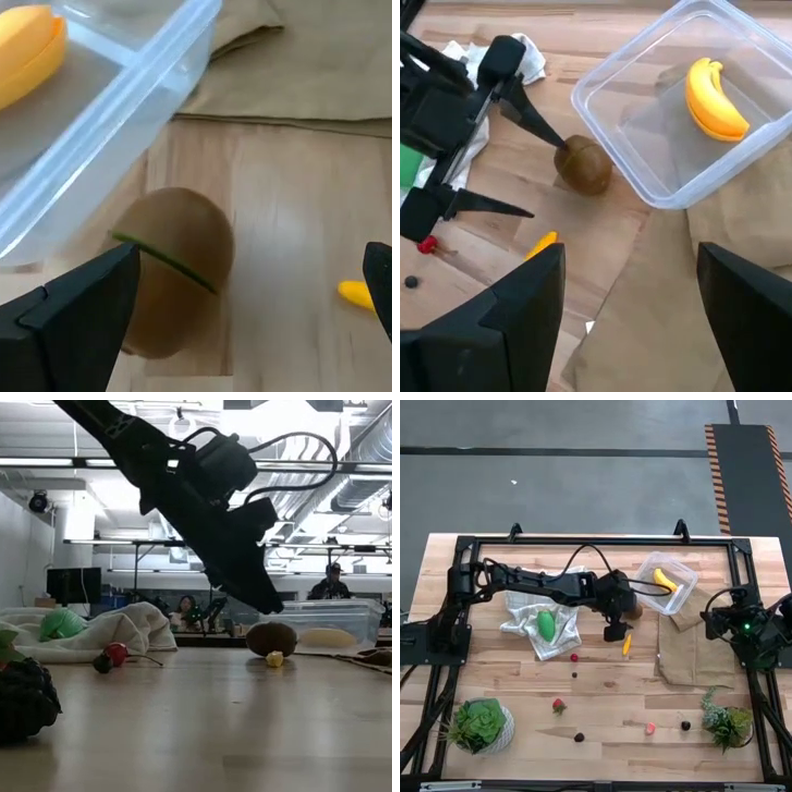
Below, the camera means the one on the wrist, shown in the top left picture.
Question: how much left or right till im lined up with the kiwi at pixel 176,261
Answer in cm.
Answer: 2.7 centimetres to the left

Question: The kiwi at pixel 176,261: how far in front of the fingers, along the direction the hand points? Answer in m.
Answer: About 0.010 metres

